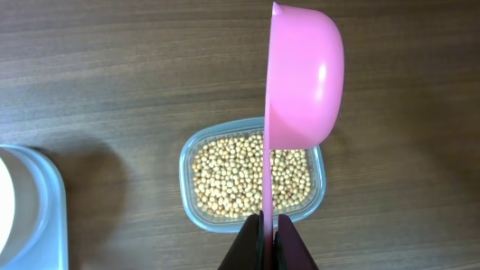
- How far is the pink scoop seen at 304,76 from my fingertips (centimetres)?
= 5.7
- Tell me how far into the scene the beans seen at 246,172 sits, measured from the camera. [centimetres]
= 34.5
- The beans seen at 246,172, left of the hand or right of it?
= left
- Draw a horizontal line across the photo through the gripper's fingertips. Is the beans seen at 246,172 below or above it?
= above
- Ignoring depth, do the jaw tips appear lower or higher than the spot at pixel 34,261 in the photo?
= higher
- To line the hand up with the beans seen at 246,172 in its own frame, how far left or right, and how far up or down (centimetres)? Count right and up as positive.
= -2.8, -12.6
